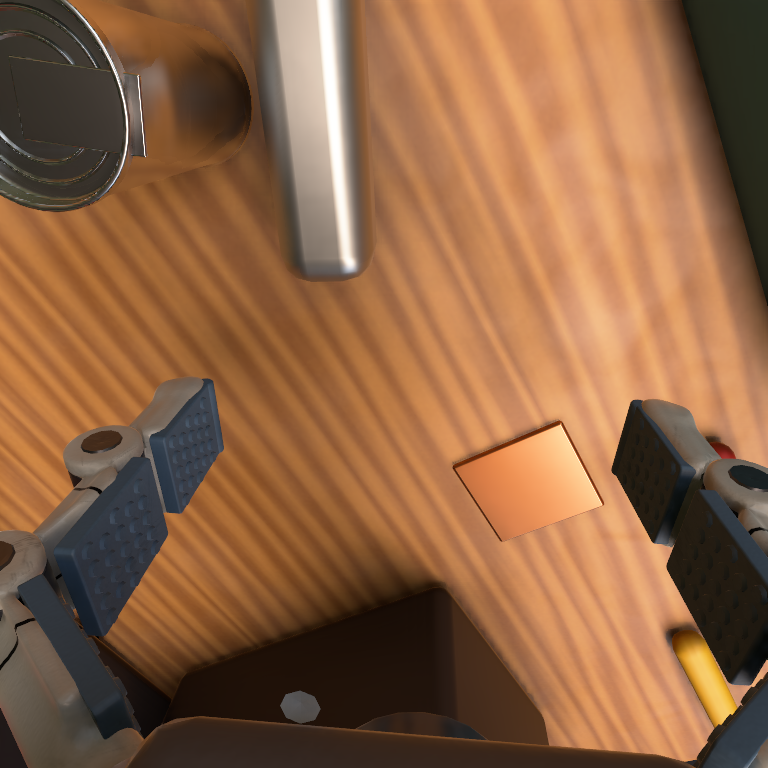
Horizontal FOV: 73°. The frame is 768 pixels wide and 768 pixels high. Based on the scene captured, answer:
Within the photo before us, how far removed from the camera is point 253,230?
184 millimetres

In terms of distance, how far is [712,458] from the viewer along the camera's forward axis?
0.358 feet

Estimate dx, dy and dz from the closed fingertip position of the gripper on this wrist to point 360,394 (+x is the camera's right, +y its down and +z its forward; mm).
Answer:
(-18, -6, 74)

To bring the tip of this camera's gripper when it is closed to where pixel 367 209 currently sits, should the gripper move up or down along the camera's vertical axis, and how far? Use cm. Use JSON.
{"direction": "up", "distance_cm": 6.2}

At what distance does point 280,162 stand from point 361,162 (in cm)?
2.3

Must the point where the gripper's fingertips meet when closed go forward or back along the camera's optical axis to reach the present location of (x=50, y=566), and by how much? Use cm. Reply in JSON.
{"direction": "back", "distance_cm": 5.2}

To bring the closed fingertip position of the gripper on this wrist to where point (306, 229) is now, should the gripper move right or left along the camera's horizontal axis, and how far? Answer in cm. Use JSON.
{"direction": "left", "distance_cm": 3.1}

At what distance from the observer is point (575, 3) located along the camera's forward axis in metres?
0.147

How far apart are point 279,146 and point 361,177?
0.078ft

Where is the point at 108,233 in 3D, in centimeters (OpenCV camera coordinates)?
(-10.0, -5.4, 18.8)

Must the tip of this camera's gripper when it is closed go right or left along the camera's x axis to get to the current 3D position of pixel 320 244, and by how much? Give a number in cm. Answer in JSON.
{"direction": "left", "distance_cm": 2.7}

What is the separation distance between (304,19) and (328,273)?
0.064 metres

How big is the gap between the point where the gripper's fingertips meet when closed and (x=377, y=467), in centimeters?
9.6

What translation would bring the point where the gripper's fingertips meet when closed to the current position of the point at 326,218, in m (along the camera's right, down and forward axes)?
(-0.025, -0.058, 0.011)

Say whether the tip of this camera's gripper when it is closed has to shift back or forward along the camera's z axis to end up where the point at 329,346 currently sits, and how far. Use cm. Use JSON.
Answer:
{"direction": "forward", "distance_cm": 6.4}

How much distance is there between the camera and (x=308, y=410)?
0.219m

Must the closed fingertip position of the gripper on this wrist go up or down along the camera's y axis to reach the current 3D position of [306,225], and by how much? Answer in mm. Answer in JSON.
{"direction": "up", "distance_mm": 57}

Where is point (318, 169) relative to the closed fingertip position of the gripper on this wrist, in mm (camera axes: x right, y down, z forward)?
(-27, -70, 5)

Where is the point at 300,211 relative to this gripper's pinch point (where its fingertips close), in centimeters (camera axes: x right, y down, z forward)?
(-3.3, -6.0, 1.1)

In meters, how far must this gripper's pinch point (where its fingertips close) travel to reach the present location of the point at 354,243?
0.057
